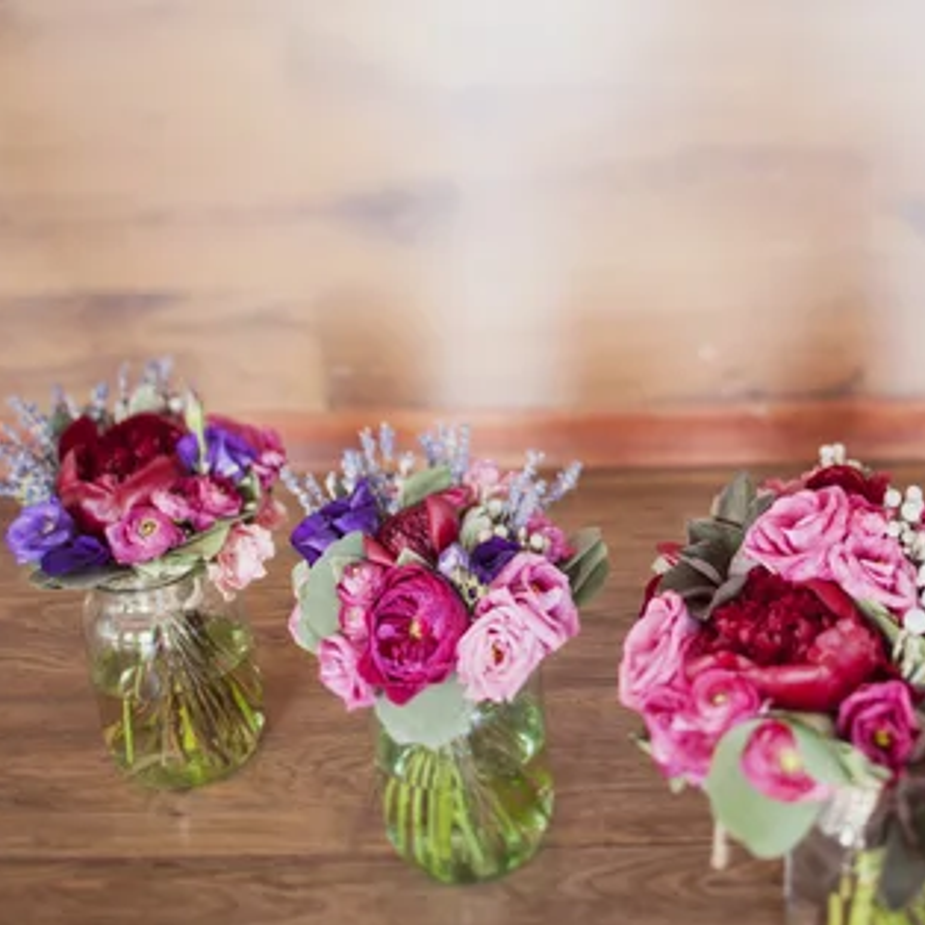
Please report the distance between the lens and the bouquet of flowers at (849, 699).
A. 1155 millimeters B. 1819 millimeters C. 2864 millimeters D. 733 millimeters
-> D. 733 millimeters
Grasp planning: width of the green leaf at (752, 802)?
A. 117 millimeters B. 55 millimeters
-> B. 55 millimeters
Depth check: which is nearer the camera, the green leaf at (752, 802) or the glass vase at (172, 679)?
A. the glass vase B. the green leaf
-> B. the green leaf
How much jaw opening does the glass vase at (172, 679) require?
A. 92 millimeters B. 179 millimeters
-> A. 92 millimeters
